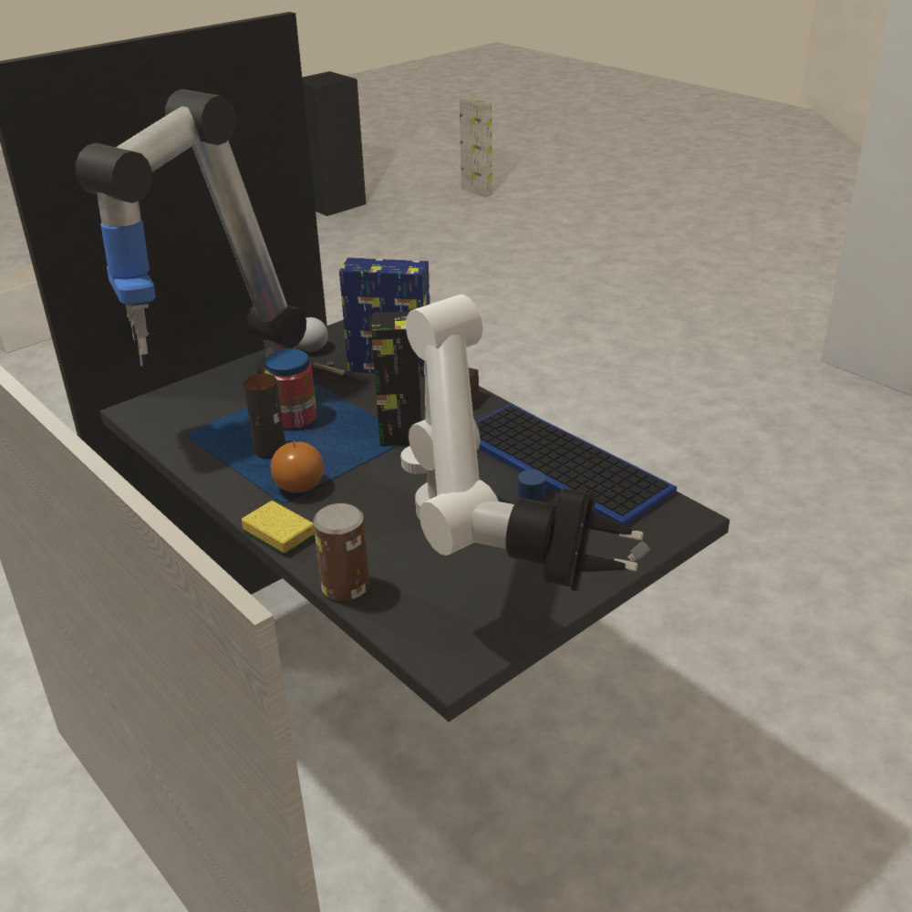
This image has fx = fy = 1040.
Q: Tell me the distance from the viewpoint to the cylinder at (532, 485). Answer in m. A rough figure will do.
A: 1.6 metres
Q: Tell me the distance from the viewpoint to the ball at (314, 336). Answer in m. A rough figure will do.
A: 2.0 metres
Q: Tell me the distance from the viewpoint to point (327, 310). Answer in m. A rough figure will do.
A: 3.7 metres
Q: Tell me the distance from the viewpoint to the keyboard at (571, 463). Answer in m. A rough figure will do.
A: 1.6 metres
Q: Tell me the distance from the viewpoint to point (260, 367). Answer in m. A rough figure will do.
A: 1.9 metres
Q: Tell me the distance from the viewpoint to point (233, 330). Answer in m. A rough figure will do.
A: 2.1 metres
